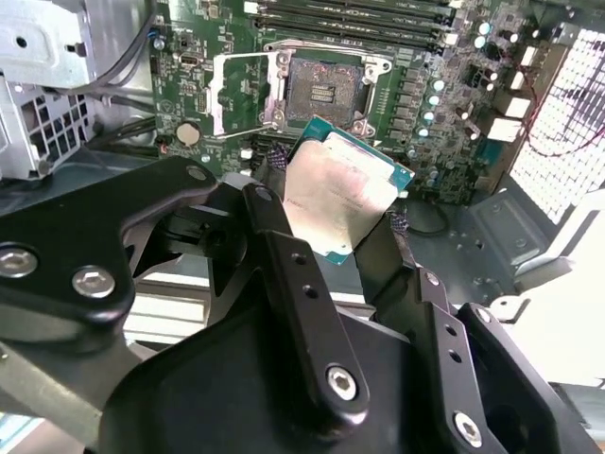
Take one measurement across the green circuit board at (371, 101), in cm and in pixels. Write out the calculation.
True size ~ 28.4 cm
Opposite edges: (155, 101), (490, 101)
Size in pixels = 490 - 155 = 335 px
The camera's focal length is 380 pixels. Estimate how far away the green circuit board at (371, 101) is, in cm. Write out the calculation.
Depth = focal length * true size / size in pixels = 380 * 28.4 / 335 = 32.2 cm
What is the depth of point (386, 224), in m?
0.15
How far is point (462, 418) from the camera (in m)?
0.07
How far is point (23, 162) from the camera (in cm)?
26.8
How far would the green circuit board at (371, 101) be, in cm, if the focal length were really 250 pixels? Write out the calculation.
Depth = focal length * true size / size in pixels = 250 * 28.4 / 335 = 21.2 cm
